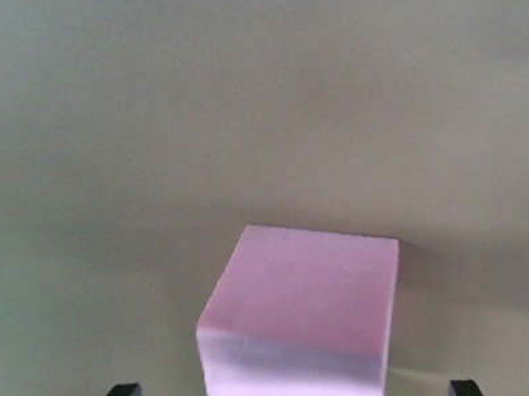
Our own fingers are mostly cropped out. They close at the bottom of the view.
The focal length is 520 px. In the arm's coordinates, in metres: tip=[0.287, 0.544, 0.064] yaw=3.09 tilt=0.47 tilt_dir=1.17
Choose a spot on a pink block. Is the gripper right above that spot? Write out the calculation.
Pink block: at (300, 337)
Spot straight below the gripper: (300, 379)
Gap right in the image ≈ 0.000 m
Gap up in the image ≈ 0.015 m
Image right, in the arm's axes = (cos(yaw), sin(yaw)) = (cos(3.09), sin(3.09)) = (-0.999, 0.052)
Image up, in the arm's axes = (-sin(yaw), cos(yaw)) = (-0.052, -0.999)
Move = gap right × image right + gap up × image up = 0.000 × (-0.999, 0.052) + 0.015 × (-0.052, -0.999) = (-0.001, -0.015) m
Target = tip + move = (0.287, 0.544) + (-0.001, -0.015) = (0.286, 0.529) m
Length of the move = √((-0.001)² + (-0.015)²) = 0.015 m
Lined up (within 0.02 m)? 0.015 < 0.02, so yes
